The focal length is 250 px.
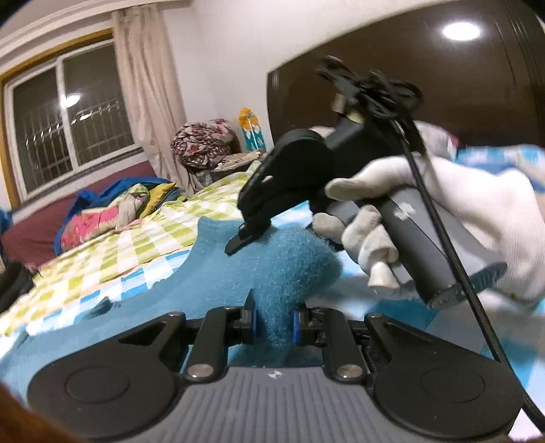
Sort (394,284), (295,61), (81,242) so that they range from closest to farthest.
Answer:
(394,284), (295,61), (81,242)

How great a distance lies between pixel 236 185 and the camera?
1.210 metres

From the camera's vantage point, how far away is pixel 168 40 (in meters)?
1.781

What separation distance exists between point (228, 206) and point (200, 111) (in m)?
1.769

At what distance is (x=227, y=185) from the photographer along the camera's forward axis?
127.9cm

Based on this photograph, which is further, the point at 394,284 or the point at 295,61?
the point at 295,61

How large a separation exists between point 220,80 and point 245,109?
1.474 ft

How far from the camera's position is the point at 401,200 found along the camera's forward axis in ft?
0.457

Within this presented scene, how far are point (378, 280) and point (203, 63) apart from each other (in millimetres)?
2540

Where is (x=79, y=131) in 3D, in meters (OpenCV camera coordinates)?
(-1.789, -0.961, 1.656)

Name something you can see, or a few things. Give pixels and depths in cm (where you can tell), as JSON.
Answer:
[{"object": "fuzzy teal garment", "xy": [272, 269]}, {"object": "dark headboard", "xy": [454, 79], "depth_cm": 57.0}, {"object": "green-and-white checked blanket", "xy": [136, 245]}]

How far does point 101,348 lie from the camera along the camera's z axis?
5.9cm

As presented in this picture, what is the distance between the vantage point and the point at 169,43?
71.12 inches

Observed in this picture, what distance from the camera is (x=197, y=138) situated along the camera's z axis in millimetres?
1769

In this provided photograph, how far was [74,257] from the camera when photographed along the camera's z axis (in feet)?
2.615

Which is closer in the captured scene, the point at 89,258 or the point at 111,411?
the point at 111,411

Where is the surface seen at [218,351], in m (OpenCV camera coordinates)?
(-0.017, 0.035, 0.071)
